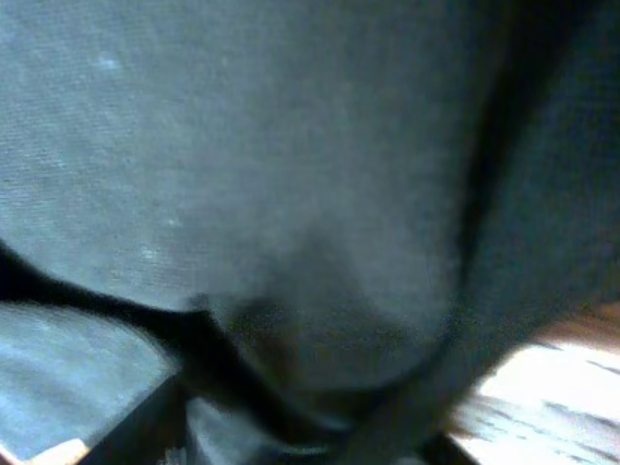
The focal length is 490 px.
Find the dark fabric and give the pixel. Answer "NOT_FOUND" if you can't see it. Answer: (249, 150)
